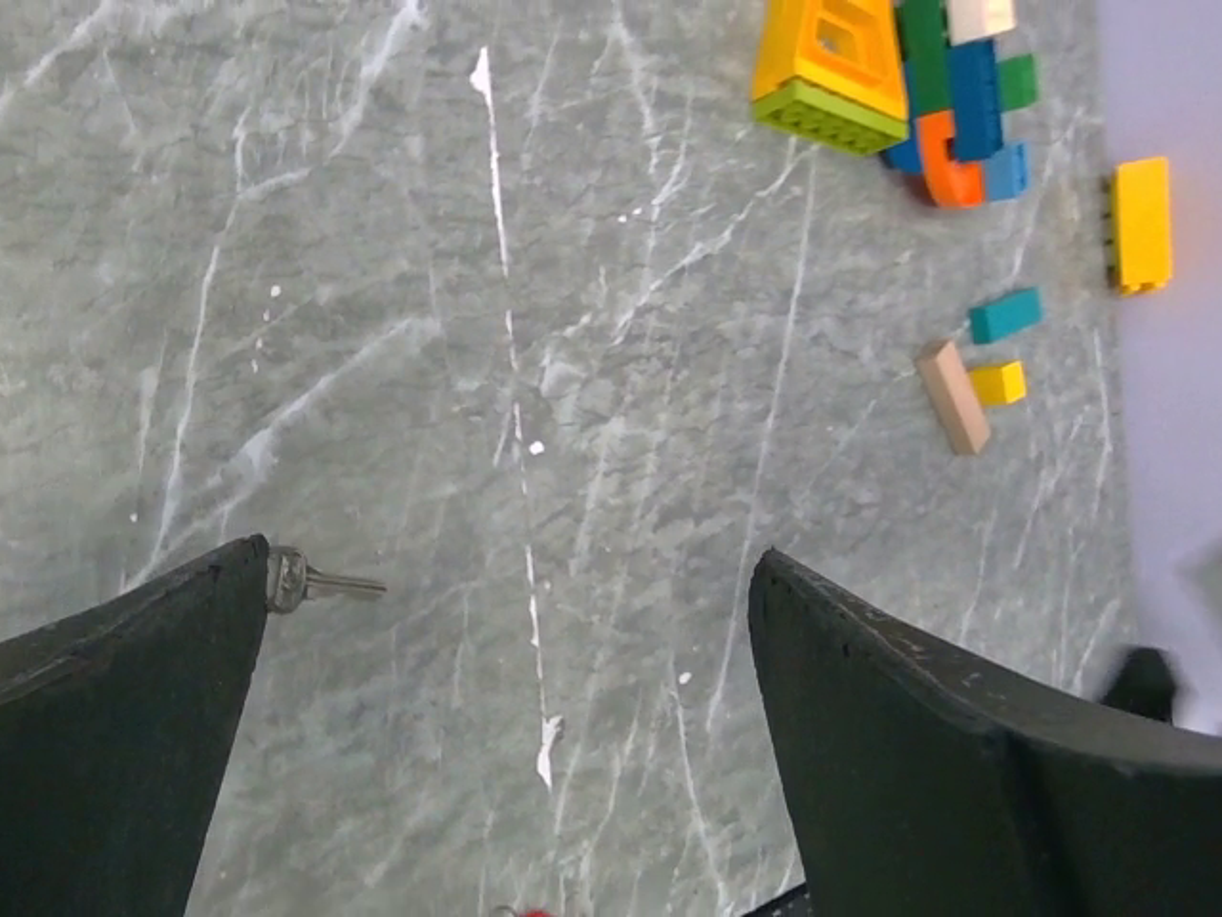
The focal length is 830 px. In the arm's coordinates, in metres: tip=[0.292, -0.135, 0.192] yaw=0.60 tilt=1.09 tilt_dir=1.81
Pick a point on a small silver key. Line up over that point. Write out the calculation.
Small silver key: at (302, 583)
Going straight down, the gripper lands at: (247, 548)
Offset right in the picture ≈ 0.020 m
Offset up in the picture ≈ -0.013 m
Picture right, in the arm's axes = (cos(yaw), sin(yaw)) = (cos(0.60), sin(0.60)) = (0.825, 0.565)
Picture up, in the arm's axes = (-sin(yaw), cos(yaw)) = (-0.565, 0.825)
Move = offset right · picture right + offset up · picture up = 0.020 · (0.825, 0.565) + (-0.013) · (-0.565, 0.825) = (0.024, 0.001) m
New position = tip + move = (0.292, -0.135) + (0.024, 0.001) = (0.316, -0.134) m
Length of the move = √(0.024² + 0.001²) = 0.024 m
Lined up to begin with (within 0.02 m)? 0.024 ≥ 0.02, so no
